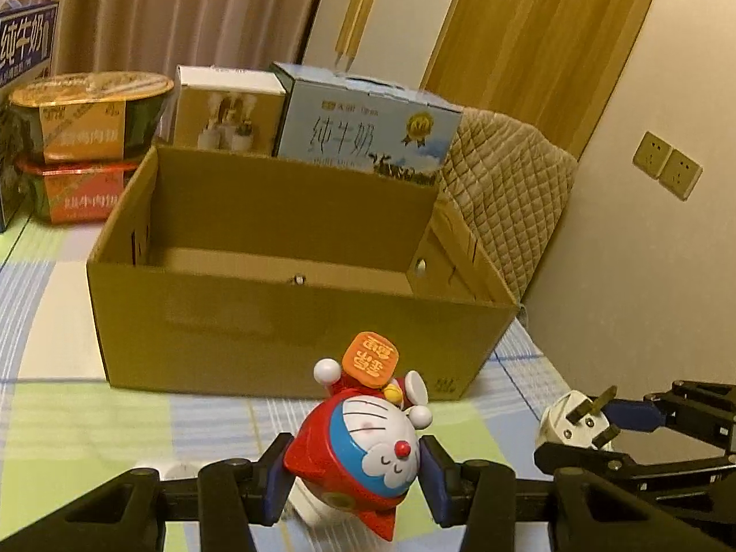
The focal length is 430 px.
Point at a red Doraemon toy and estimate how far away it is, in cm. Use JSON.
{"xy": [354, 453], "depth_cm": 12.7}
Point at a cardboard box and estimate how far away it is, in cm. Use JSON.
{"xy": [200, 255], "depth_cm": 47.1}
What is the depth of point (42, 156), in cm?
35.8
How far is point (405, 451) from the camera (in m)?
0.13
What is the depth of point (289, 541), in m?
0.28
